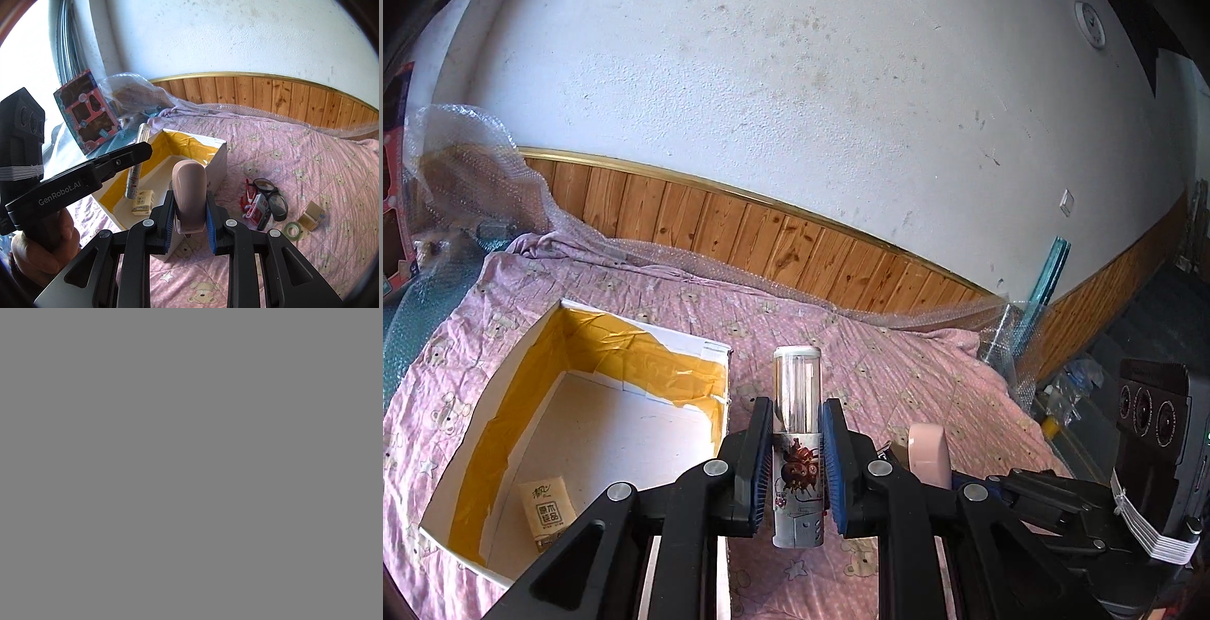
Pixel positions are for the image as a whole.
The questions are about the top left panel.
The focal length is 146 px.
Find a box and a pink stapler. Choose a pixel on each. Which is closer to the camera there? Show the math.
Box: pixel (217, 155), depth ≈ 32.7 cm
Pink stapler: pixel (189, 194), depth ≈ 10.3 cm
Compare the depths: 10.3 < 32.7
Closer: pink stapler
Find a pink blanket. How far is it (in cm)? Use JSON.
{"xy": [308, 166], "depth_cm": 37.3}
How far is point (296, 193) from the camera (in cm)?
31.5
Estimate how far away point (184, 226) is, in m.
0.106
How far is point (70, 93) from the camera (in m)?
0.607
